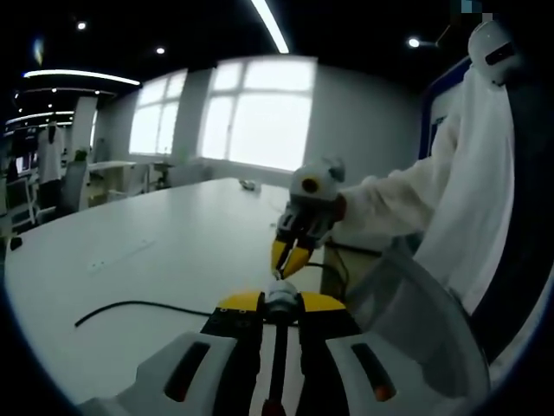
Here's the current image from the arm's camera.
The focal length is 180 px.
Need the camera-distance difference: the spot at pixel (261, 67) minus the gland seen at (281, 297). 200.4 cm.
Where along the depth axis is the spot at pixel (380, 203), counting from the camera? 32.6 cm.
Need to know the nearer one: the spot at pixel (434, 244) or the spot at pixel (389, 150). The spot at pixel (434, 244).
Depth of the spot at pixel (334, 66) minus depth of the spot at pixel (273, 328)? 152.0 cm.
distance from camera to the spot at pixel (315, 310)? 8.3 cm.
Kindly provide the distance between the spot at pixel (315, 310) and the gland seen at (281, 297). 2.2 cm.
